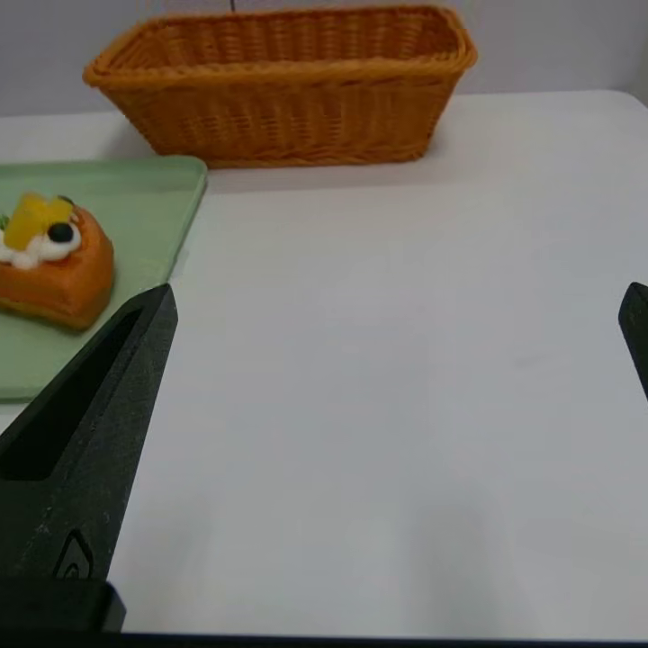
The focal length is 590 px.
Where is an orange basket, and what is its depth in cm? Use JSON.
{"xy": [279, 88], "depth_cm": 41.9}
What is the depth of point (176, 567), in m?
0.21
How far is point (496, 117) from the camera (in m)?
0.55
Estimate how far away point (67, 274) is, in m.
0.30
